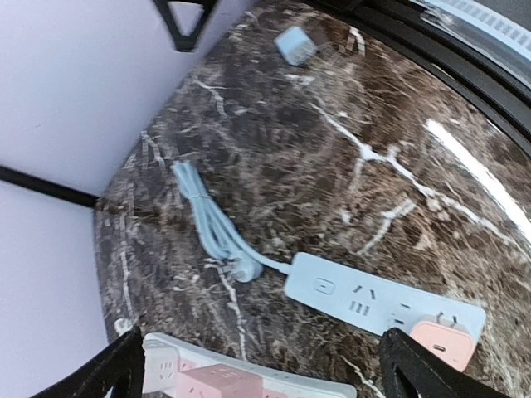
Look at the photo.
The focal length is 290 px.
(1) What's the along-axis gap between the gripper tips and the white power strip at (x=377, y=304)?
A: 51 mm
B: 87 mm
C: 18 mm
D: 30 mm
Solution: B: 87 mm
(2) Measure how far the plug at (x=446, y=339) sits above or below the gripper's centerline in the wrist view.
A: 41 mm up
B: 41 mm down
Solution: B: 41 mm down
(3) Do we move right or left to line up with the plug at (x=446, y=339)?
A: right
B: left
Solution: A: right
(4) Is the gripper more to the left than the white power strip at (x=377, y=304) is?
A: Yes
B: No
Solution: A: Yes
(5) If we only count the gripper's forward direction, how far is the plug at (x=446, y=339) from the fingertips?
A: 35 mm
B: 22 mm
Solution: B: 22 mm
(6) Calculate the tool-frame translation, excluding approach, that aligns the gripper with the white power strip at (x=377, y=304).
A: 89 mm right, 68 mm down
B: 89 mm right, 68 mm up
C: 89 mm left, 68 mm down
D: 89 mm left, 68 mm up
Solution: A: 89 mm right, 68 mm down
